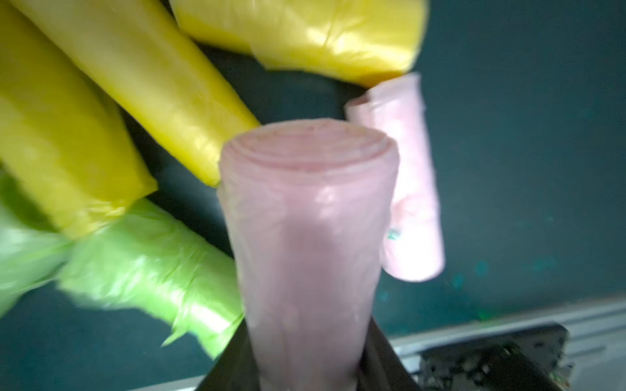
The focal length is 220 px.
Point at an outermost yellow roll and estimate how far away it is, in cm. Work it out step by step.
Location: (122, 39)
Edge pixels: (110, 95), (176, 26)
Apparent span = sqrt((176 - 110)**2 + (95 - 26)**2) = 95 px
Real span ~ 4.7 cm
Distance = focal length * real span / apparent span = 220 * 4.7 / 95 = 10.9 cm
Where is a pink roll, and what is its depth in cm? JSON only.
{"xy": [298, 296], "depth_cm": 5.8}
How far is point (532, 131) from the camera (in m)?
0.201
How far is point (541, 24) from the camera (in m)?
0.177
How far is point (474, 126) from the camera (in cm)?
19.0
